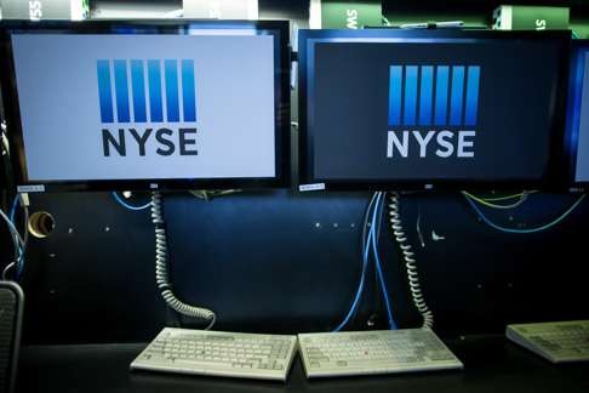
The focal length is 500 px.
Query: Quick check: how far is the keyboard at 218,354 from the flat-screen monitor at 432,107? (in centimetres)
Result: The distance separating the keyboard at 218,354 and the flat-screen monitor at 432,107 is roughly 80.0cm.
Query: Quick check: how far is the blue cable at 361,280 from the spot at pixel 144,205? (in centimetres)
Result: The distance separating the blue cable at 361,280 and the spot at pixel 144,205 is roughly 64.1cm.
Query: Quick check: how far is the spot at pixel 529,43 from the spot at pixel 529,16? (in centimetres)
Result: The distance separating the spot at pixel 529,43 and the spot at pixel 529,16 is roughly 19.9cm.
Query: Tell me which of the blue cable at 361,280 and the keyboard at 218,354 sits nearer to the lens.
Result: Out of the blue cable at 361,280 and the keyboard at 218,354, closest to the camera is the keyboard.
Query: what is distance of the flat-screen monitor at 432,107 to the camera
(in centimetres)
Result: The flat-screen monitor at 432,107 is at a depth of 122.0cm.
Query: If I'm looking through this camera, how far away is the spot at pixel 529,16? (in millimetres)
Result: The camera sees the spot at pixel 529,16 at a depth of 1342mm.
